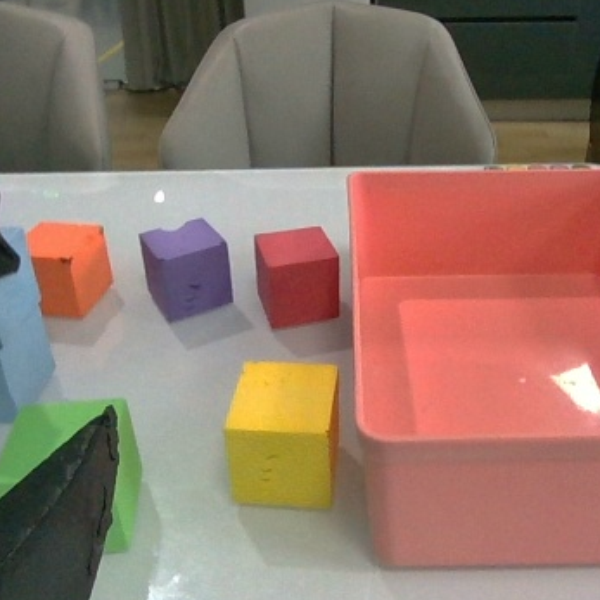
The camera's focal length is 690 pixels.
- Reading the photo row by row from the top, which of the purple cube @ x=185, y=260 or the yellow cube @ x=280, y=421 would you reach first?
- The purple cube
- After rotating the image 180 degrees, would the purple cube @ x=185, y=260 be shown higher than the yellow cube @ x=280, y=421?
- No
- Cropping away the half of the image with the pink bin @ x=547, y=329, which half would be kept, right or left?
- Left
